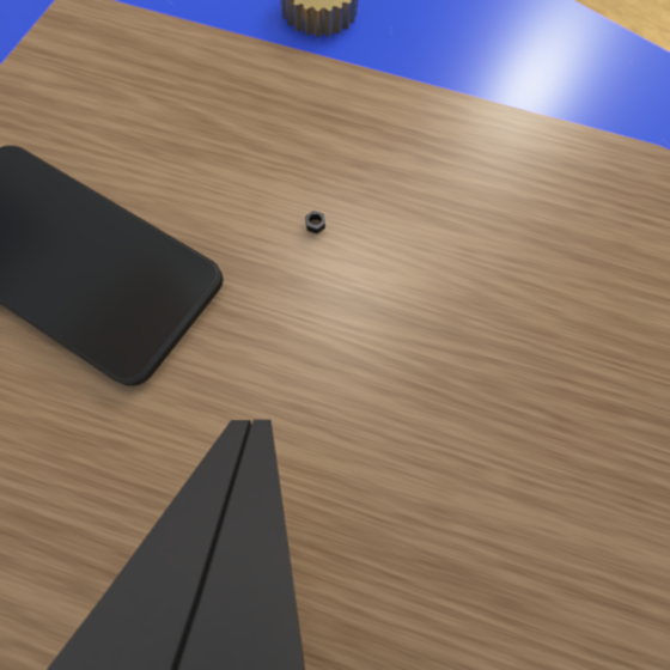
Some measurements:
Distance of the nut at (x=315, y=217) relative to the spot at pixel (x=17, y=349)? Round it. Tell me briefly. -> Straight line: 0.15 m.
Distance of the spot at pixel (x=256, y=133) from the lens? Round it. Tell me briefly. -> Somewhere near 0.21 m.
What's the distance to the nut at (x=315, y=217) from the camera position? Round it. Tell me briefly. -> Close to 0.19 m.
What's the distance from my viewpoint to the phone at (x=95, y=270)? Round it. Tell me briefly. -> The camera is 0.17 m from the phone at (x=95, y=270).
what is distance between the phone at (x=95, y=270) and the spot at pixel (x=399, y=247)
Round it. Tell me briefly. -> Just about 0.15 m.
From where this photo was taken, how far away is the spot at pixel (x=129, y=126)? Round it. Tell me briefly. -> 0.21 m.
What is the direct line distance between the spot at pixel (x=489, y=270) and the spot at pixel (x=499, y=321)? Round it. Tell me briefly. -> 0.03 m
